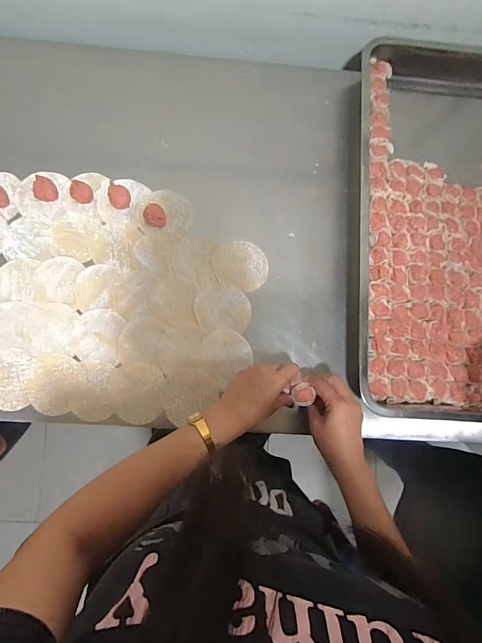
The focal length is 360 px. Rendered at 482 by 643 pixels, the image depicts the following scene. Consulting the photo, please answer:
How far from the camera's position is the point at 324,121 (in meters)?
0.604

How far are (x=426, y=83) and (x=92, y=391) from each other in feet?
2.827

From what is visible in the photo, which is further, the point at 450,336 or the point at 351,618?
the point at 450,336

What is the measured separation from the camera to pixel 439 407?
0.538 m

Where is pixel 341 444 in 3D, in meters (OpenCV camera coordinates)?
(0.120, 0.150, 0.445)

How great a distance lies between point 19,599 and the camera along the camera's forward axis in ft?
0.766

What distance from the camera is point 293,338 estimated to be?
54.7cm

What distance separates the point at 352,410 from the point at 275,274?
227 mm

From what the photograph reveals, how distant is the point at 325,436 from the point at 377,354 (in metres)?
0.151

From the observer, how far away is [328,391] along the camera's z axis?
47.6 centimetres

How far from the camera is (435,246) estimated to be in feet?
1.864

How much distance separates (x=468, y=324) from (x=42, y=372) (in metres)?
0.625

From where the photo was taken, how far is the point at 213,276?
1.776ft

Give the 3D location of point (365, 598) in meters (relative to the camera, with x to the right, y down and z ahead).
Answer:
(0.073, 0.163, 0.217)

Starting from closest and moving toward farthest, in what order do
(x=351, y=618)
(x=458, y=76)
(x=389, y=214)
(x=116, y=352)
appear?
1. (x=351, y=618)
2. (x=116, y=352)
3. (x=389, y=214)
4. (x=458, y=76)

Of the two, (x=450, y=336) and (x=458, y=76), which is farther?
(x=458, y=76)

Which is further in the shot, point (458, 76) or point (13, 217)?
point (458, 76)

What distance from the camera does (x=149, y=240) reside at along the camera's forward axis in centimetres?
53.3

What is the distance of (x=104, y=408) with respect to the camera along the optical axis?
0.494 meters

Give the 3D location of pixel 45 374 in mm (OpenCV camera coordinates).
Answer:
(-281, 76, 489)

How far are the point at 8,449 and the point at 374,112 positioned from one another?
4.493 ft

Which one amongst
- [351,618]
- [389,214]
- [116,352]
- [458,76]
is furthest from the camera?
[458,76]

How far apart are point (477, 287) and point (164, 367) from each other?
48.6 cm
